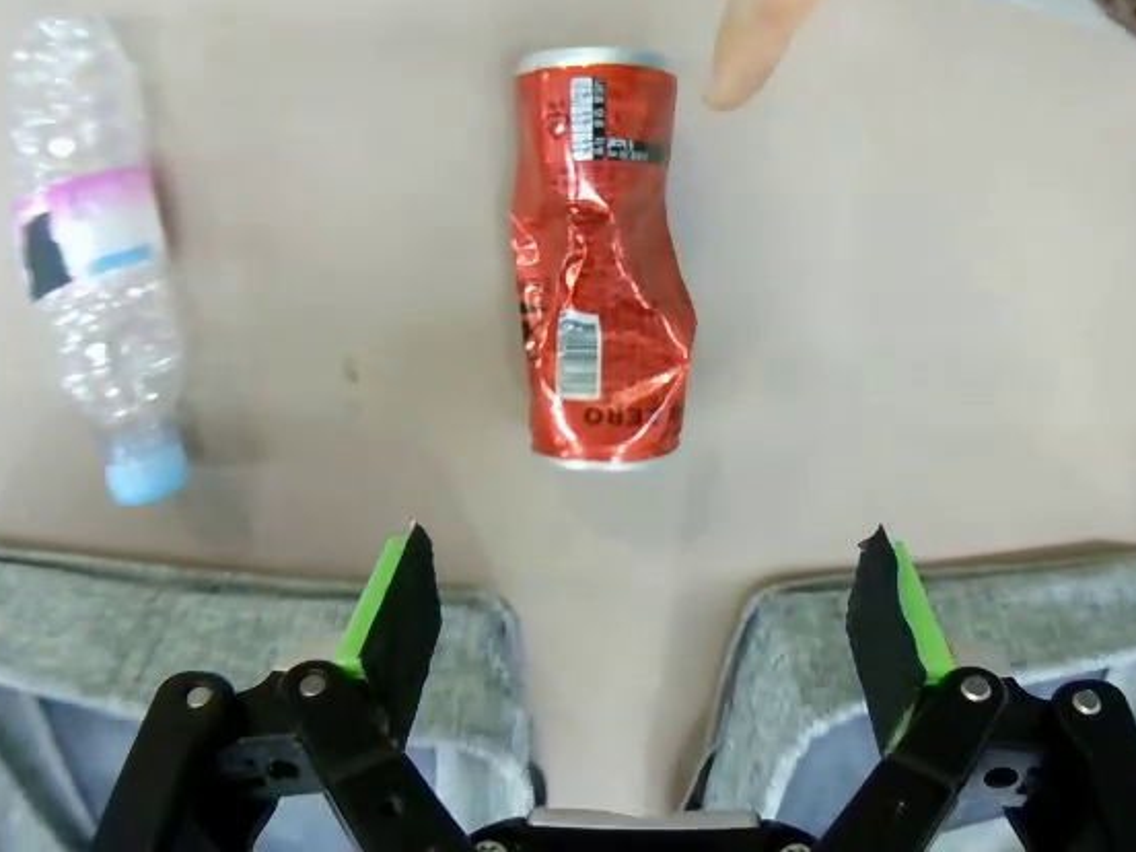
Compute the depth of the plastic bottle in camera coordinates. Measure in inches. From the viewpoint of this photo, the plastic bottle is 8 inches away.
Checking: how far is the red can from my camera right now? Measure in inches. The red can sits 9 inches from the camera.
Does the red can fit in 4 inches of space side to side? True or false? True
